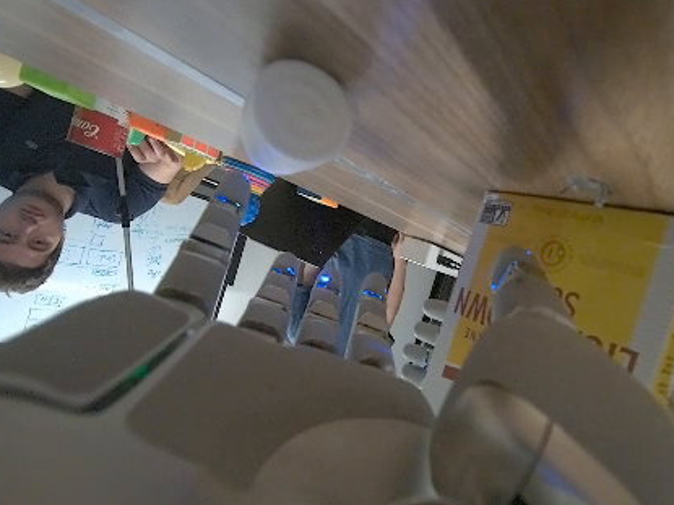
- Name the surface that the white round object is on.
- It is on a light brown, wood-grained tabletop.
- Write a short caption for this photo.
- Upside-down view past a robot hand
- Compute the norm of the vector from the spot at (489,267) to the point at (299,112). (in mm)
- Somewhere around 111 mm.
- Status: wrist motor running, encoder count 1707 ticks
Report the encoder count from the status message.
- The encoder count is 1707 ticks.
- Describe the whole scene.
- The view is upside down, with a grey robot hand with small blue lights reaching up from the bottom of the frame. Beyond it are a wooden surface with a white round object, a yellow box and some colourful items. A person in a dark top is on the left in front of a whiteboard with writing, and another person in jeans stands further back.
